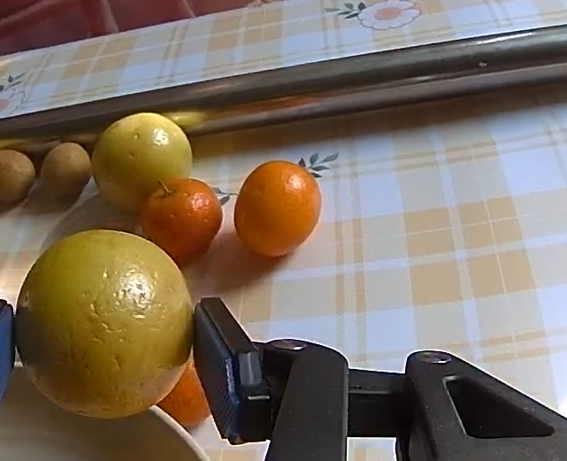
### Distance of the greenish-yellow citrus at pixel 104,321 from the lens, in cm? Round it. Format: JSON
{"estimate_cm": 13}

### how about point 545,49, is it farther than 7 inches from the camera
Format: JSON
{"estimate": true}

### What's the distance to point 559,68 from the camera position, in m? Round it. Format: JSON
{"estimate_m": 0.30}

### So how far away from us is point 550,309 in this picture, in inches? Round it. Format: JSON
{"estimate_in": 9}

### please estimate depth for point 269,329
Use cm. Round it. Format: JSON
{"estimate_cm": 26}

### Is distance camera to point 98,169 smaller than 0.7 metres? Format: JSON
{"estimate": true}

